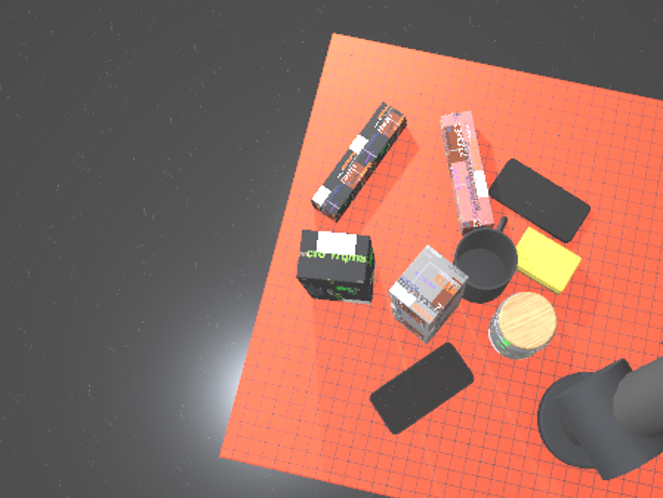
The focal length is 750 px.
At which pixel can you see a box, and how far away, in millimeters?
(426, 294), 908 millimeters

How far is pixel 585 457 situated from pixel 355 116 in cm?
62.7

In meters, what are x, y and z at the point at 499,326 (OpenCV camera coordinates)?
(0.227, 0.105, 0.990)

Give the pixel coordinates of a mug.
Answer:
(486, 263)

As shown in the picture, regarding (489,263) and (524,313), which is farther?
(489,263)

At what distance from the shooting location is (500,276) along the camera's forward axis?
1117 millimetres

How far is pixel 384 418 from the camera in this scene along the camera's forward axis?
1.08m

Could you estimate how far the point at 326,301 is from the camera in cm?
114.1

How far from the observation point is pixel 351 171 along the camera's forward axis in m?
1.15

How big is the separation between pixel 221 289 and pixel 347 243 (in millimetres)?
1030

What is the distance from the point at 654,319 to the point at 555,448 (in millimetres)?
253

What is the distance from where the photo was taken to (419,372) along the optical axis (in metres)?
1.09

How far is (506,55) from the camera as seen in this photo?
2041 millimetres

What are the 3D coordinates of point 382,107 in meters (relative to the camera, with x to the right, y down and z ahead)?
(0.081, -0.219, 1.165)

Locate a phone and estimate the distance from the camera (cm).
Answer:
(539, 200), 113.4 cm

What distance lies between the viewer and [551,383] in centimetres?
107.5

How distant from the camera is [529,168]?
3.769 ft

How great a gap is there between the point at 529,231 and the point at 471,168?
0.13m
